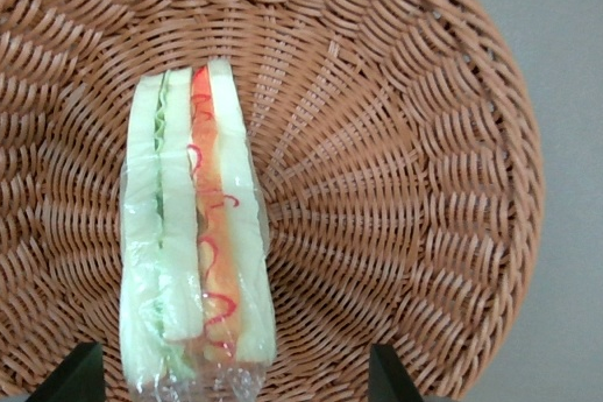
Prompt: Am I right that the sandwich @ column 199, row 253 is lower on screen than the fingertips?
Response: No.

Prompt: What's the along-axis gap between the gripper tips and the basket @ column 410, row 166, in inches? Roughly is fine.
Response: Around 4 inches forward.

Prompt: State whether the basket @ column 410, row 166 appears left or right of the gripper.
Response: Pretty sure it's right.

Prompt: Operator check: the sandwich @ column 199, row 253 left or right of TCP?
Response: Should be left.

